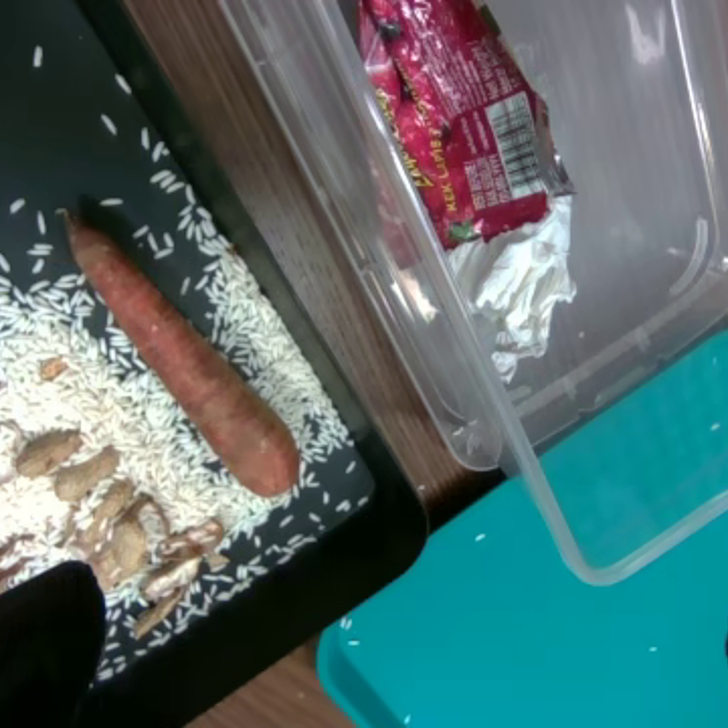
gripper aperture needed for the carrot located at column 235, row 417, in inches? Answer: 0.8 in
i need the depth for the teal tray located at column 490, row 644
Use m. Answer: 0.375 m
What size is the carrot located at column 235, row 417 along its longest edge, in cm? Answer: 12.3 cm
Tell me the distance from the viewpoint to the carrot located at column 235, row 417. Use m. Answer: 0.244 m
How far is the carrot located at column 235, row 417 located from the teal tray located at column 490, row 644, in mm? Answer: 220 mm
